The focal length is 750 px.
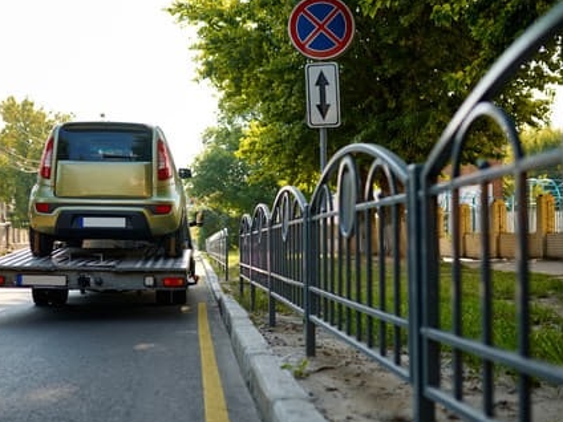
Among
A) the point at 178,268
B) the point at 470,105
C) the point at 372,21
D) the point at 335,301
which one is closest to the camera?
the point at 470,105

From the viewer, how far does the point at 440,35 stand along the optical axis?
1601cm

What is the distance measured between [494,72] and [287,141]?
55.5 feet

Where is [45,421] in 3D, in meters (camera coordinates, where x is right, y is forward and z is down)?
(-1.29, 4.07, 1.15)

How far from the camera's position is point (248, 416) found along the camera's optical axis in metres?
4.30

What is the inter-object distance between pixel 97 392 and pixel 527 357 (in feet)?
11.2

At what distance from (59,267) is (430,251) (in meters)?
6.17

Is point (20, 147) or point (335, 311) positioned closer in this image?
point (335, 311)

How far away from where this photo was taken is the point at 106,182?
9270 millimetres

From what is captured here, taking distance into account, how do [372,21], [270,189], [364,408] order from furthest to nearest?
[270,189] → [372,21] → [364,408]

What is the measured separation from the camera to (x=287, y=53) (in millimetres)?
17482

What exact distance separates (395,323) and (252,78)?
16.6 meters

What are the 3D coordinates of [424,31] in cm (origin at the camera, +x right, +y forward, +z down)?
(299, 1584, -378)

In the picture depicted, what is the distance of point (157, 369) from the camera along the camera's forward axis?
5672 mm

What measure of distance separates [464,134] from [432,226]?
395mm

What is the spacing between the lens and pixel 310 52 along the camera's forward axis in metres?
7.41

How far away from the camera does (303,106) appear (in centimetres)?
1786

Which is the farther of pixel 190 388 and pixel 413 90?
pixel 413 90

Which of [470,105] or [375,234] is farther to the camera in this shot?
[375,234]

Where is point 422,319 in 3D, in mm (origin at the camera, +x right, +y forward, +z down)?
(526, 2827, 403)

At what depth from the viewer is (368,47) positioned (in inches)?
668

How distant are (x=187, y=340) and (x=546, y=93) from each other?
14.8 meters

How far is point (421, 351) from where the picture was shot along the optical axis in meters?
2.85
